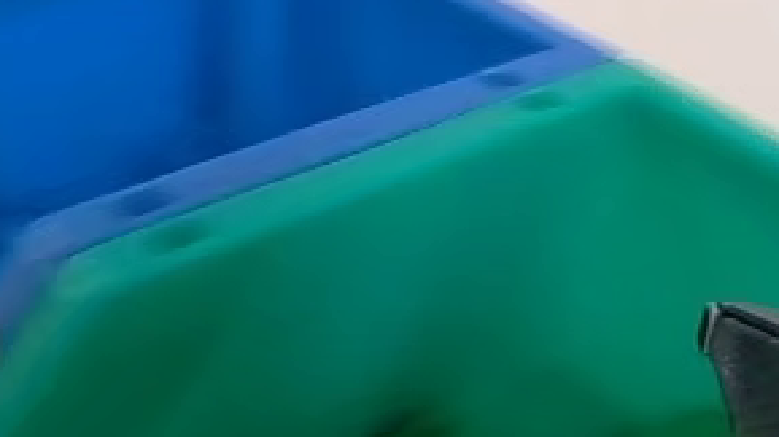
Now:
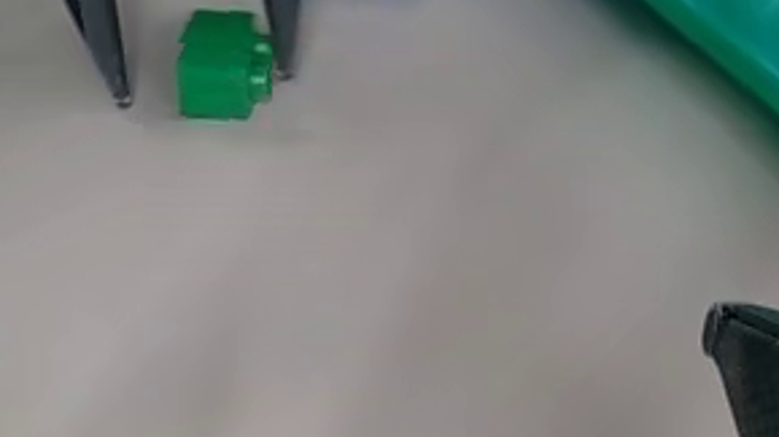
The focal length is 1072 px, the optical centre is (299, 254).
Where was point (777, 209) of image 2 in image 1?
out of view
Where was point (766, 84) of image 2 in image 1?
out of view
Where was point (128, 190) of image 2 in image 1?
out of view
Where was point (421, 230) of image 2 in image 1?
out of view
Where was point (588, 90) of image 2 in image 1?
out of view
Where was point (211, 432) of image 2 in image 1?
out of view
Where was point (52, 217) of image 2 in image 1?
out of view
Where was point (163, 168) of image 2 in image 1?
out of view
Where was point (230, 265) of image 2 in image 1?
out of view
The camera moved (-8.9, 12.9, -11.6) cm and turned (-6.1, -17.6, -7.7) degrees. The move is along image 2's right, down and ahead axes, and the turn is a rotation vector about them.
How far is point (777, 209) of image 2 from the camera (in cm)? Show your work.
Same point in image 1: out of view, so can't triangulate
Depth by eye ≈ 25.4 cm
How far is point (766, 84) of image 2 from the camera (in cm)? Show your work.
Same point in image 1: out of view, so can't triangulate
Depth by eye ≈ 25.1 cm
